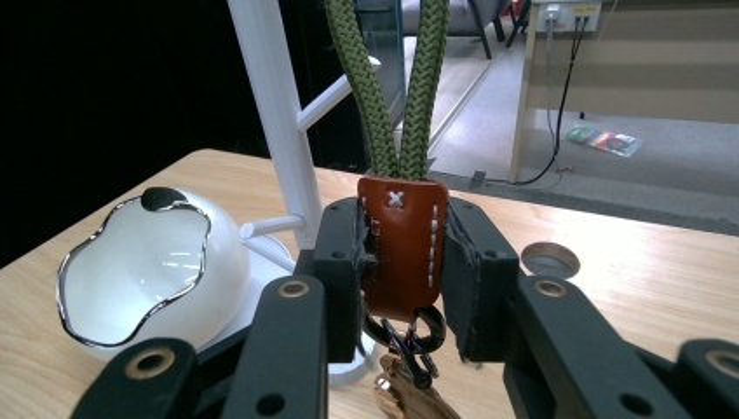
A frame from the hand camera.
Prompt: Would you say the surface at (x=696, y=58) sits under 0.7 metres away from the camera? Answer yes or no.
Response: No

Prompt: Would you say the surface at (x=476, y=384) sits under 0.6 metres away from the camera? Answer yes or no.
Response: Yes

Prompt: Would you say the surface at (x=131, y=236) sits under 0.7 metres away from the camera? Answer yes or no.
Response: Yes

